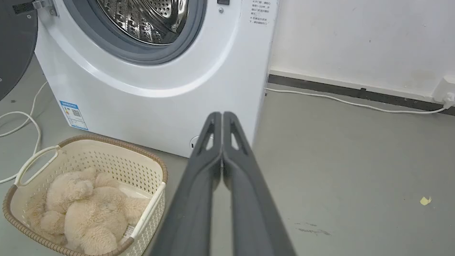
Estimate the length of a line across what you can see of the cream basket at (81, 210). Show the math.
Actual span ≈ 25.5 cm
Opposite edges: (62, 253), (114, 139)
Span in the image = √((114 - 62)² + (253 - 139)²) = 125 px
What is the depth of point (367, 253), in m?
0.53
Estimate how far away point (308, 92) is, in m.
1.02
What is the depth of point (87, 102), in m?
0.67
